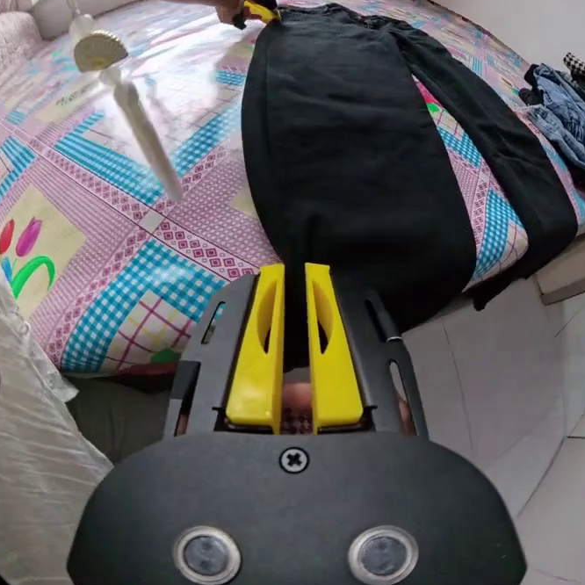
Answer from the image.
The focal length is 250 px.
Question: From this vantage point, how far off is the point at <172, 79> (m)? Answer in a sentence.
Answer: The distance from the camera to the point at <172, 79> is 0.293 m.

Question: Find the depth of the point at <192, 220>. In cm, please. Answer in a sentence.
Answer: Seen from the camera, the point at <192, 220> lies at a depth of 20.9 cm.

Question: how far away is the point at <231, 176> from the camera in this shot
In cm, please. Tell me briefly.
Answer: The point at <231, 176> sits 22.5 cm from the camera.

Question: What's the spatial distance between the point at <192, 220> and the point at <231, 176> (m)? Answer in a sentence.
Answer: The direct distance between the point at <192, 220> and the point at <231, 176> works out to 0.060 m.

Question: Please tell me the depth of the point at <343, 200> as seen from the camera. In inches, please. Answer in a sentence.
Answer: From the viewpoint of this photo, the point at <343, 200> is 8.7 in away.

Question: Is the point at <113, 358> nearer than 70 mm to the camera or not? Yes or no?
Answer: No.

